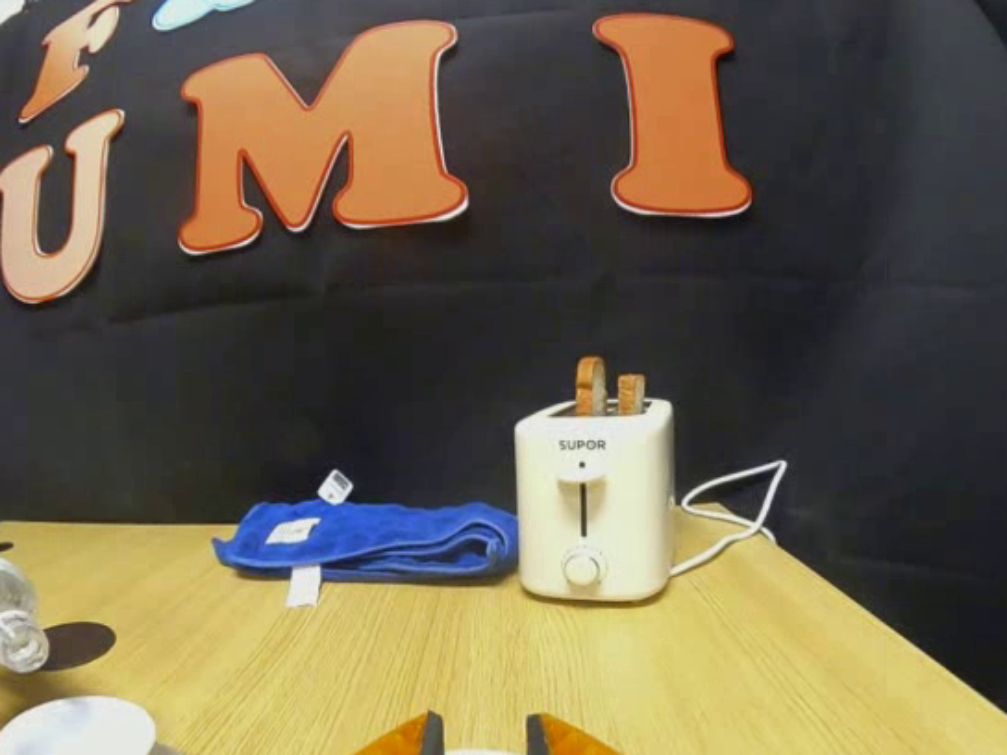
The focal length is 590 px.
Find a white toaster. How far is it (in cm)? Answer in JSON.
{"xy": [591, 457], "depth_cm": 43.4}
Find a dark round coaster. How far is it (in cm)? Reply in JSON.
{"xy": [80, 637], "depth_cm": 41.1}
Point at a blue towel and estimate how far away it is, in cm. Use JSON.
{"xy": [361, 541], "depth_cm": 58.5}
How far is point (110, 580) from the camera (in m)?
0.554
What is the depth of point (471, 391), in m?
0.666
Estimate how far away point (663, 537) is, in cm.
45.3
